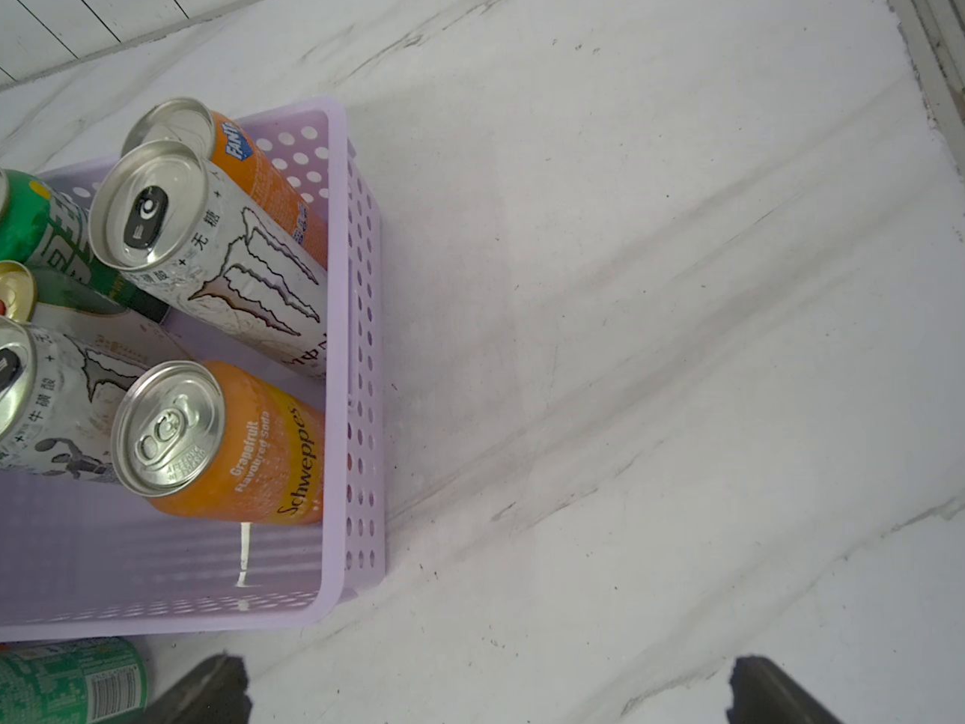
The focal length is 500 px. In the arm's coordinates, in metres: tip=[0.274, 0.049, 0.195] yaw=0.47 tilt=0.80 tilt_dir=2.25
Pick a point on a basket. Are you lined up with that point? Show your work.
Basket: pixel (333, 338)
Going straight down, the gripper lands at: (561, 613)
Gap right in the image ≈ -0.097 m
Gap up in the image ≈ 0.116 m
Image right, in the arm's axes = (cos(yaw), sin(yaw)) = (cos(0.47), sin(0.47)) = (0.892, 0.453)
Image up, in the arm's axes = (-sin(yaw), cos(yaw)) = (-0.453, 0.892)
Move = gap right × image right + gap up × image up = -0.097 × (0.892, 0.453) + 0.116 × (-0.453, 0.892) = (-0.139, 0.060) m
New position = tip + move = (0.274, 0.049) + (-0.139, 0.060) = (0.135, 0.109) m
Length of the move = √((-0.139)² + 0.060²) = 0.151 m
Lined up (within 0.02 m)? 0.151 ≥ 0.02, so no
